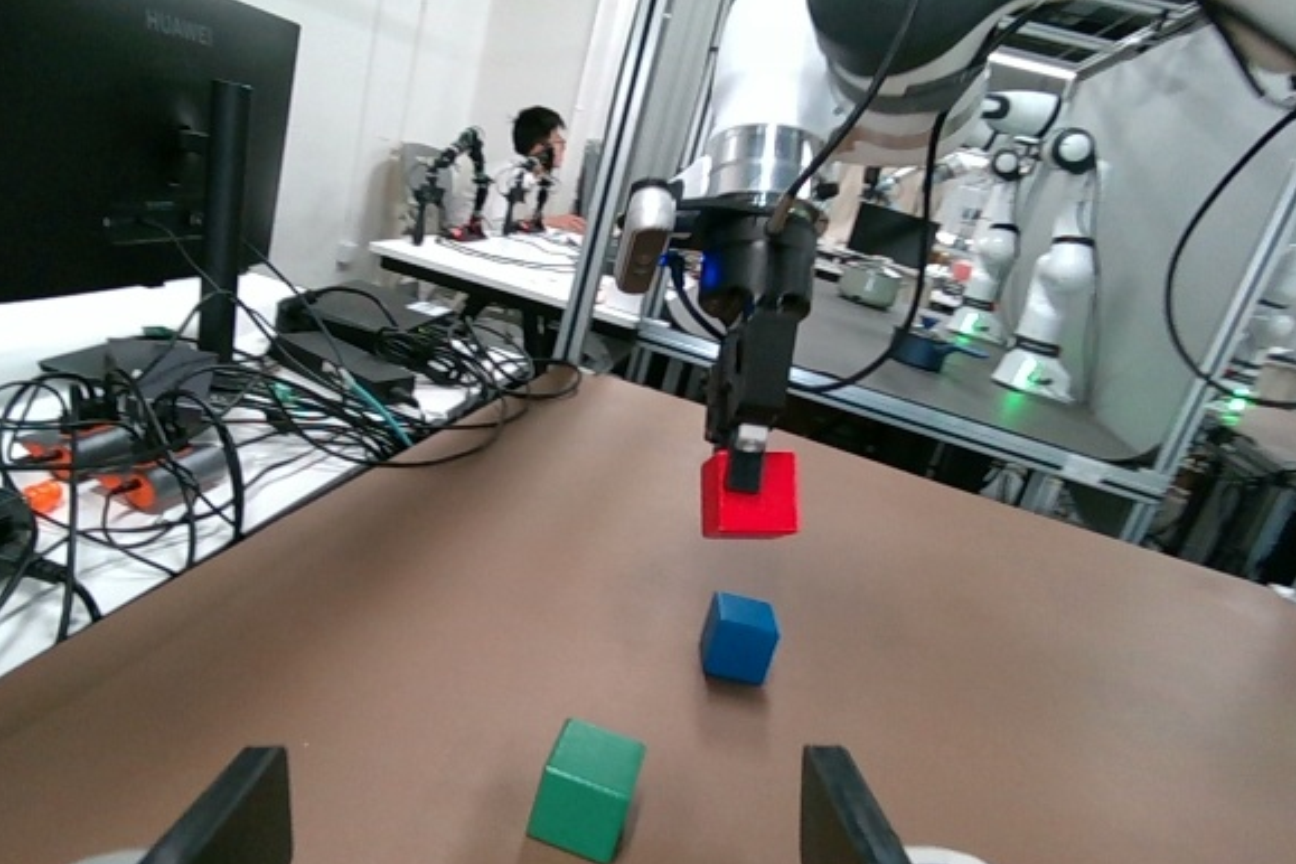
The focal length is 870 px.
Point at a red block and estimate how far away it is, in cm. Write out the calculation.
Position in the image: (766, 513)
Edge pixels: (703, 494), (795, 494)
Apparent size = 795 - 703 = 92 px
Physical size: about 5.6 cm
Distance = focal length * physical size / apparent size = 870 * 5.6 / 92 = 53.0 cm
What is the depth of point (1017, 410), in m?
2.25
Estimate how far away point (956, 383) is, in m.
2.40
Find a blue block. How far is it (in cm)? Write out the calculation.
Position in the image: (742, 627)
Edge pixels: (730, 678), (750, 598)
Apparent size = sqrt((750 - 730)^2 + (678 - 598)^2) = 82 px
Physical size: about 6.4 cm
Distance = focal length * physical size / apparent size = 870 * 6.4 / 82 = 67.9 cm
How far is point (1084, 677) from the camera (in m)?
0.84
